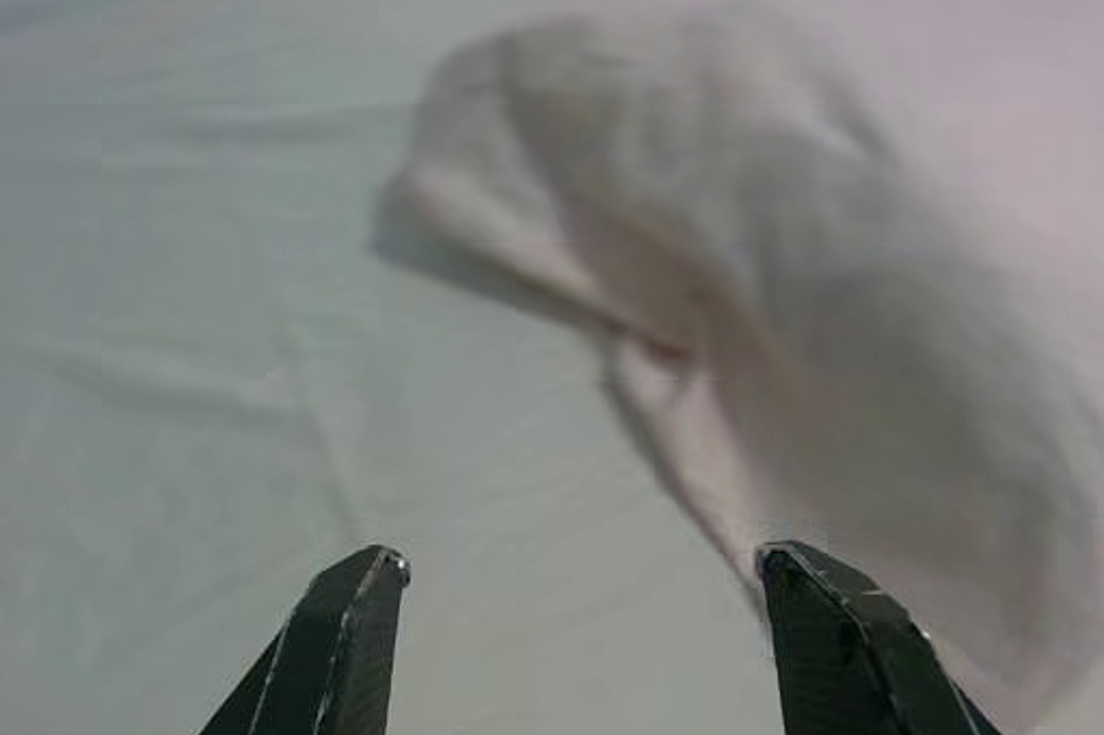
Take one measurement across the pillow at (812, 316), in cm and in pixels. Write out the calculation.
Physical size ~ 17.8 cm
Edge pixels: (667, 475), (959, 157)
Size in the image = sqrt((959 - 667)**2 + (475 - 157)**2) = 432 px
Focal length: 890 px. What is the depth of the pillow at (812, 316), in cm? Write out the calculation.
Distance = focal length * physical size / size in the image = 890 * 17.8 / 432 = 36.7 cm
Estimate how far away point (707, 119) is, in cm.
37.9
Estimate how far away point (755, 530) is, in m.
0.397
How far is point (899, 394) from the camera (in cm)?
33.5
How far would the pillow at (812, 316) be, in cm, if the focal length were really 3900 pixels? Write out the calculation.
Distance = focal length * physical size / size in the image = 3900 * 17.8 / 432 = 160.7 cm
